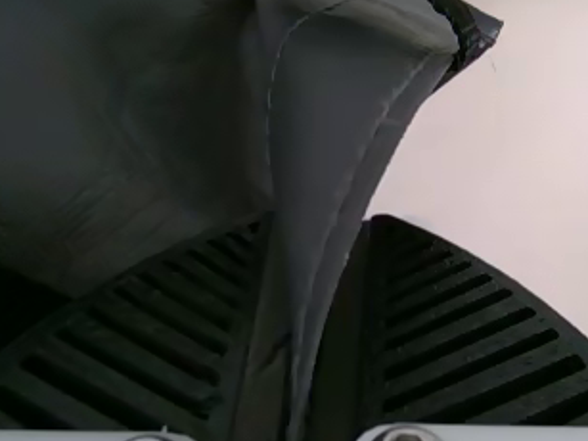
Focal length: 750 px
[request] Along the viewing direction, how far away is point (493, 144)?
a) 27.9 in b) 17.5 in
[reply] b
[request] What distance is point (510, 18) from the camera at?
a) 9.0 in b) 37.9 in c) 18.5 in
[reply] c
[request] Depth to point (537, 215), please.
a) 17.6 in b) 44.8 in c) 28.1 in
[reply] a
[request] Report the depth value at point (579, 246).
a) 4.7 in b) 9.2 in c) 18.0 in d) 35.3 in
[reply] c
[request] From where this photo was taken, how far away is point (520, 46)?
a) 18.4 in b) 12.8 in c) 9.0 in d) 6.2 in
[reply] a
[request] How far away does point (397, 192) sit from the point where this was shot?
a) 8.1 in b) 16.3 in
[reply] b
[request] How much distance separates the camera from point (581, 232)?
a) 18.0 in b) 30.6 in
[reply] a
